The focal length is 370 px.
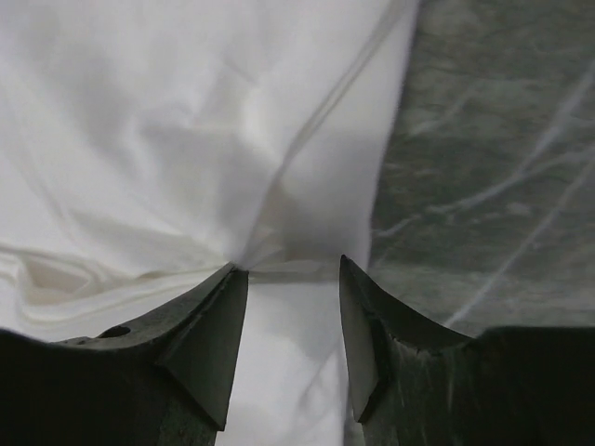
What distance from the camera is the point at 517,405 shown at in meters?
0.030

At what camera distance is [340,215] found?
14.6cm

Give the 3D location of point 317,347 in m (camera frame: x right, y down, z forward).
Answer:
(0.006, 0.064, 0.183)

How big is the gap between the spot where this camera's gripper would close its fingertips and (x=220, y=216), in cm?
3.5

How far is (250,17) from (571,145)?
0.115 m

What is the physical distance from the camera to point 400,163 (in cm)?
13.6

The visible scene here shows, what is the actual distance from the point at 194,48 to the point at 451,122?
9.0 cm

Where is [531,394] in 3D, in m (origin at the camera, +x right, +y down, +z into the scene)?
(0.019, 0.014, 0.030)

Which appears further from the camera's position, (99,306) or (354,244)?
(99,306)

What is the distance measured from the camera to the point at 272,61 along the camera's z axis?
0.391 ft

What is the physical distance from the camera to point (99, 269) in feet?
0.542

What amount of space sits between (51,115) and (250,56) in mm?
81

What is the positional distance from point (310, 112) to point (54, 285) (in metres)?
0.147

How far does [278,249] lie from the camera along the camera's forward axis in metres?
0.154

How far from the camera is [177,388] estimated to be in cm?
7.0

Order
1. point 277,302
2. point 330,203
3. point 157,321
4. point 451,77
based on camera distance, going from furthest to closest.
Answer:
1. point 277,302
2. point 330,203
3. point 451,77
4. point 157,321

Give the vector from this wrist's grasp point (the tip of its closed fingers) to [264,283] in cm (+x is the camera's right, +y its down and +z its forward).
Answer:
(-1.3, 1.0, 1.7)

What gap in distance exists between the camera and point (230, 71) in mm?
122

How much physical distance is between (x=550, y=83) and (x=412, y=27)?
48 mm

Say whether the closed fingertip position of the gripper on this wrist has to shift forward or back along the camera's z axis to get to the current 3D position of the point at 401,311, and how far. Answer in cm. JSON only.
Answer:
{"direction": "back", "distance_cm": 6.0}

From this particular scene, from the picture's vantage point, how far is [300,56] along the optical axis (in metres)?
0.117

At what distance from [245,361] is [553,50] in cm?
18.5

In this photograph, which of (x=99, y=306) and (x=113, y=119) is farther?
(x=99, y=306)

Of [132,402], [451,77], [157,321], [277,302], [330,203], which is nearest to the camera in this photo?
[132,402]

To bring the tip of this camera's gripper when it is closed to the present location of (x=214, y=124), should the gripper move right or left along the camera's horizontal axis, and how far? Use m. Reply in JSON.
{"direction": "left", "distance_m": 0.027}

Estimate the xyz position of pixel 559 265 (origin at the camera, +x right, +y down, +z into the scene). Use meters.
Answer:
(0.103, 0.018, 0.146)
